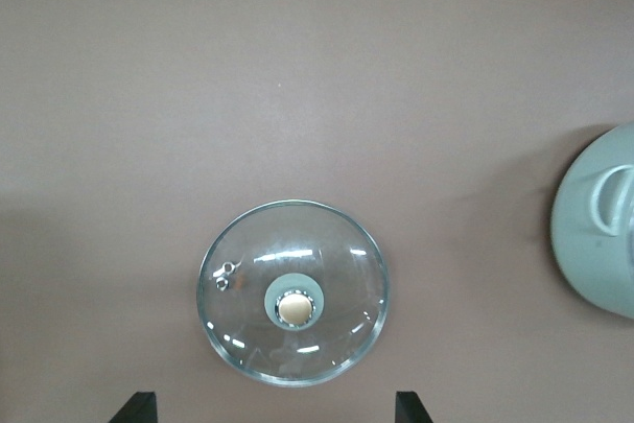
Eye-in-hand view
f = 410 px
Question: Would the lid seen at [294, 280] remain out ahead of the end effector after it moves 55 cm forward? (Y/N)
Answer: N

